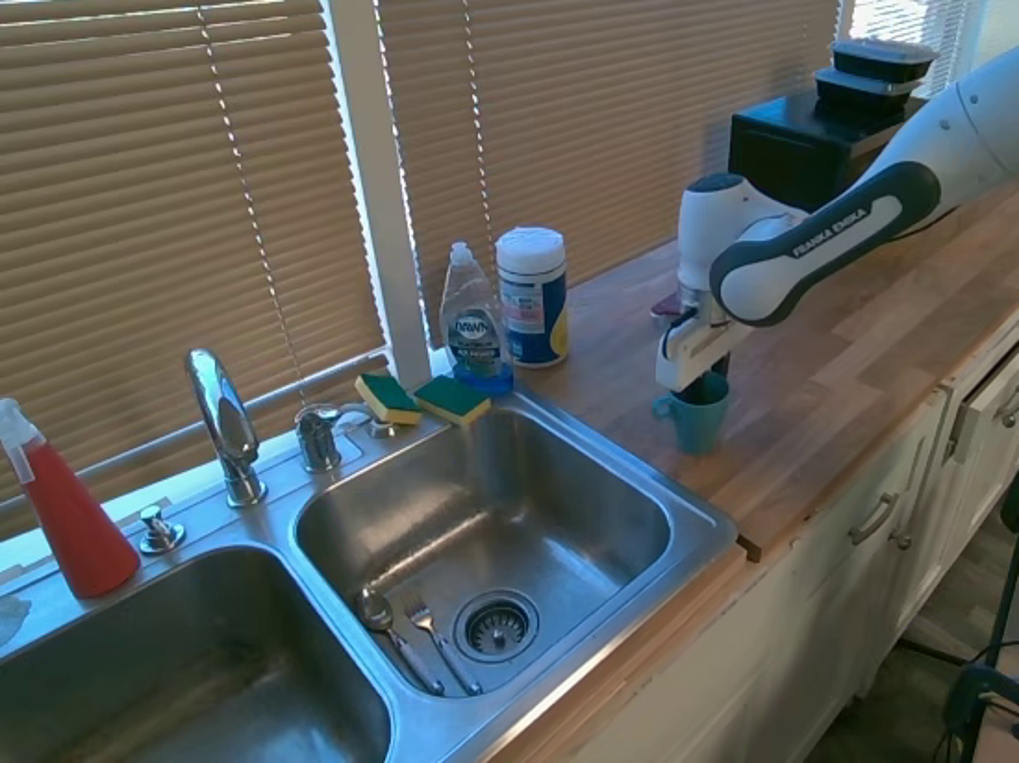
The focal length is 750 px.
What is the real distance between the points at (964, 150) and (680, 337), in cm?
37.8
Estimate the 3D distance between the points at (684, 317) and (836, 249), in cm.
23.7
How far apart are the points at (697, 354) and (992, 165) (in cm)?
40.4
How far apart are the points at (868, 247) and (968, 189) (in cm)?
10.4
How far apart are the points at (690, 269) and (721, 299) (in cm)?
11.8
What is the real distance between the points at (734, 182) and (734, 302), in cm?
15.8
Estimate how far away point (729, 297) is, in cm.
81.1
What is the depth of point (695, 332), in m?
0.940
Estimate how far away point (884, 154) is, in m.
0.734
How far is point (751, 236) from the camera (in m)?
0.834
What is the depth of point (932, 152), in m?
0.702
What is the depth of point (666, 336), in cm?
91.8
